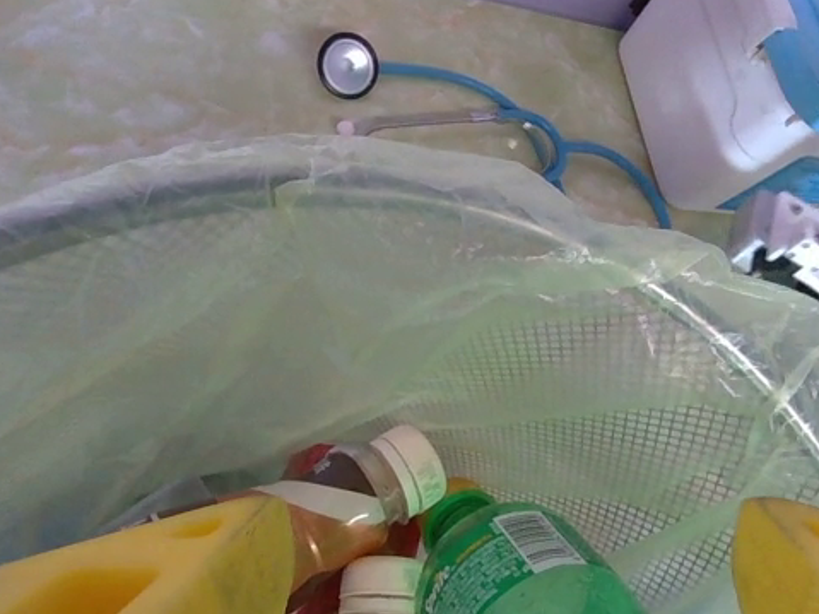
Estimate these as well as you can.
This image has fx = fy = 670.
In this image, the teal stethoscope at (x=351, y=69) sits on the gripper's left.
The sideways correction needed to align the end effector with the green bottle at (x=522, y=604) is 3 mm to the right.
Moving straight along its axis, the tool tip reaches the level of the green bottle at (x=522, y=604) after 45 mm.
